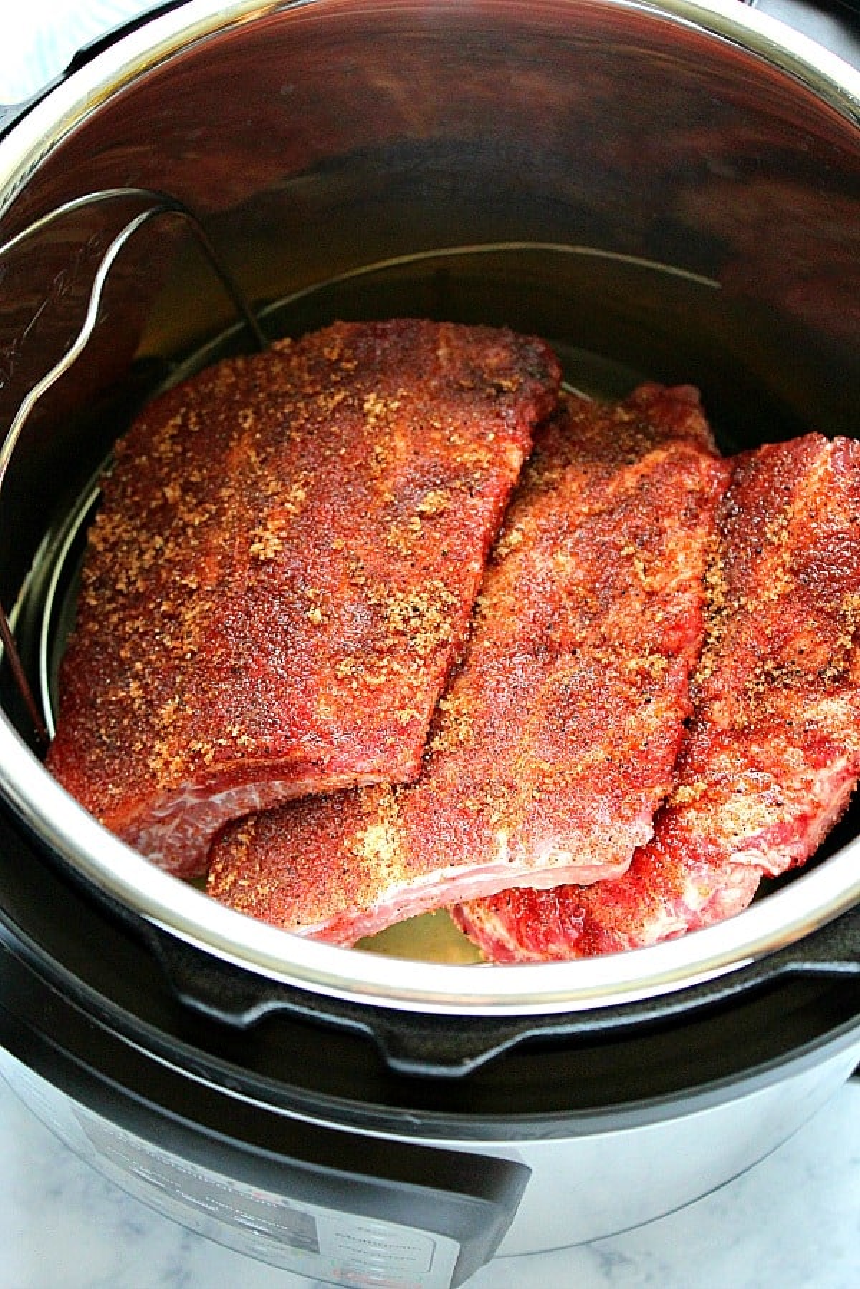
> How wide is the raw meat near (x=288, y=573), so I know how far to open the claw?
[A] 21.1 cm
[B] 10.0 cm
[B] 10.0 cm
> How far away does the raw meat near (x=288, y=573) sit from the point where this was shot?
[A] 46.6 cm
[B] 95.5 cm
[A] 46.6 cm
